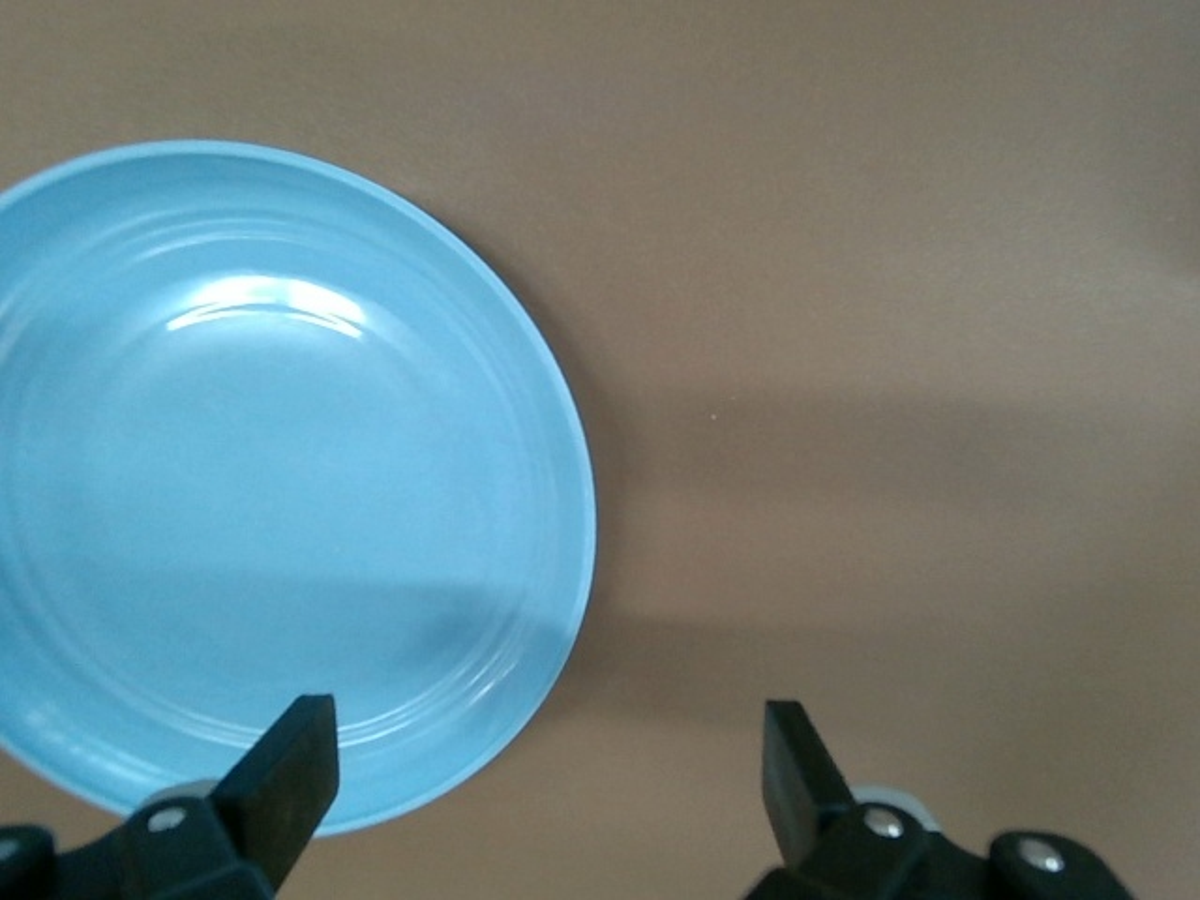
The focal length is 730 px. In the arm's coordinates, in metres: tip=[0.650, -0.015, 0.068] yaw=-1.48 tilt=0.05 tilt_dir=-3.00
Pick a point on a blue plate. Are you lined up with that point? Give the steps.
Blue plate: pixel (297, 473)
Going straight down, the gripper lands at: (566, 626)
Error right in the picture ≈ -0.081 m
Error up in the picture ≈ 0.045 m
Picture right, in the arm's axes = (cos(yaw), sin(yaw)) = (cos(-1.48), sin(-1.48)) = (0.091, -0.996)
Picture up, in the arm's axes = (-sin(yaw), cos(yaw)) = (0.996, 0.091)
Move = error right × picture right + error up × picture up = -0.081 × (0.091, -0.996) + 0.045 × (0.996, 0.091) = (0.037, 0.085) m
New position = tip + move = (0.650, -0.015) + (0.037, 0.085) = (0.687, 0.070) m
Length of the move = √(0.037² + 0.085²) = 0.093 m
Lined up (within 0.02 m)? 0.093 ≥ 0.02, so no
